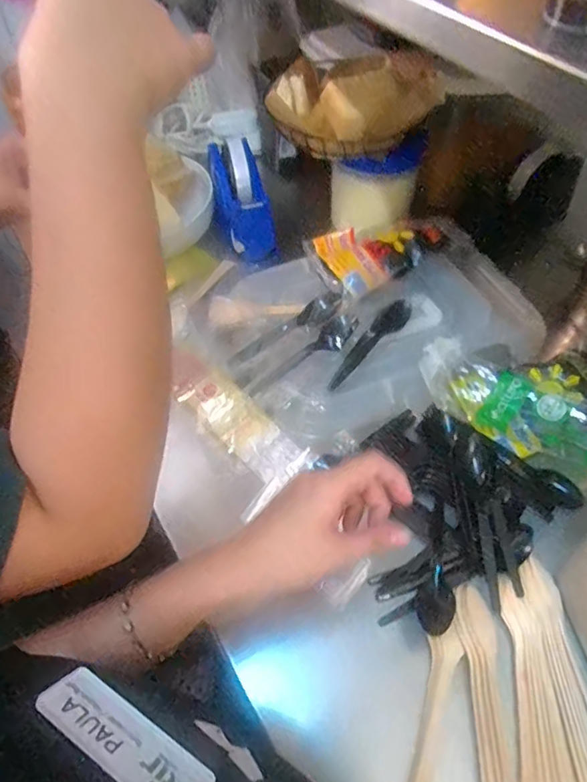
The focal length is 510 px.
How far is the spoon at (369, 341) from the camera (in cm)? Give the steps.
Edges: (328, 388), (411, 305)
True size across the line of sight ≈ 12.5 cm
Size in pixels = √((411 - 328)² + (388 - 305)²) = 117 px
Depth = focal length · true size / size in pixels = 510 · 12.5 / 117 = 54.5 cm
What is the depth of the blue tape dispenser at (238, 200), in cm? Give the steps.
Edges: (225, 140), (257, 265)
True size across the line of sight ≈ 16.6 cm
Size in pixels = √((257 - 225)² + (265 - 140)²) = 129 px
Depth = focal length · true size / size in pixels = 510 · 16.6 / 129 = 65.6 cm
